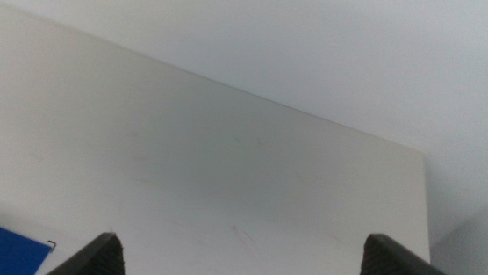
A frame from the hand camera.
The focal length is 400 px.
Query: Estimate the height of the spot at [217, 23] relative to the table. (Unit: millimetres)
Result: ~97 millimeters
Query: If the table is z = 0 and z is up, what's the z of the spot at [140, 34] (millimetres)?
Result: ~43 millimeters
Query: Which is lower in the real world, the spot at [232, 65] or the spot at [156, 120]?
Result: The spot at [156, 120]
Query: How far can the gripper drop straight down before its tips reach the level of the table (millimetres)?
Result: ~265 millimeters
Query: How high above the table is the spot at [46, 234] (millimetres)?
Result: ~0 millimeters
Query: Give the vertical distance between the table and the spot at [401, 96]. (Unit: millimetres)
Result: ~73 millimeters
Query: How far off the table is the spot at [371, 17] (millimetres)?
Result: ~162 millimeters
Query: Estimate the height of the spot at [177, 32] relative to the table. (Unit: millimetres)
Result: ~66 millimeters
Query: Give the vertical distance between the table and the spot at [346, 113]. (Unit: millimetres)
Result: ~21 millimeters
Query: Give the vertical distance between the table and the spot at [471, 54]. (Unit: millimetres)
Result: ~154 millimeters
